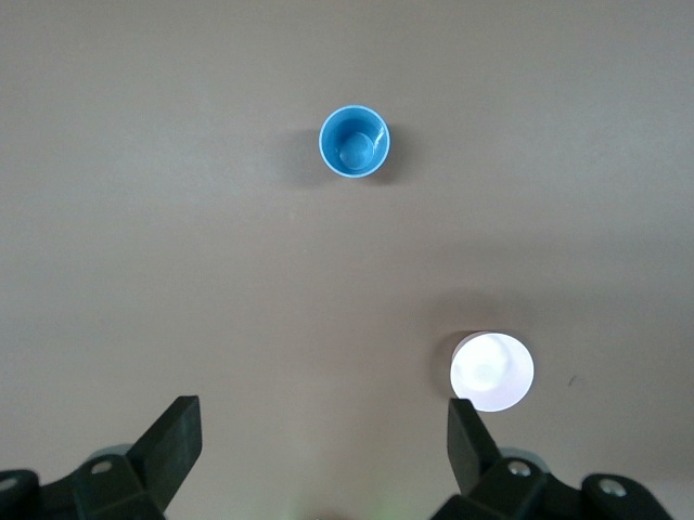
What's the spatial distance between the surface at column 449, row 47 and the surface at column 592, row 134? 235 mm or so.
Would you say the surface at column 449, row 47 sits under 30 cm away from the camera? nope
